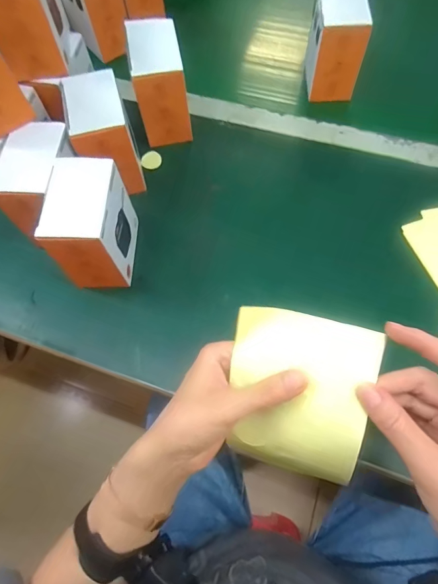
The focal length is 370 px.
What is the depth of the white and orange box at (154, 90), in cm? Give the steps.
Edge pixels: (148, 18), (166, 145)
True size ≈ 17.6 cm
Size in pixels = √((166 − 148)² + (145 − 18)²) = 128 px
Depth = focal length × true size / size in pixels = 370 × 17.6 / 128 = 50.9 cm
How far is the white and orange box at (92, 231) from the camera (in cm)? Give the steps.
Edge pixels: (86, 157), (86, 288)
True size ≈ 14.8 cm
Size in pixels = 288 − 157 = 131 px
Depth = focal length × true size / size in pixels = 370 × 14.8 / 131 = 41.8 cm
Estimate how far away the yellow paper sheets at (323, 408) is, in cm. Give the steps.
Edge pixels: (319, 316), (282, 467)
True size ≈ 12.0 cm
Size in pixels = √((319 − 282)² + (467 − 316)²) = 155 px
Depth = focal length × true size / size in pixels = 370 × 12.0 / 155 = 28.6 cm
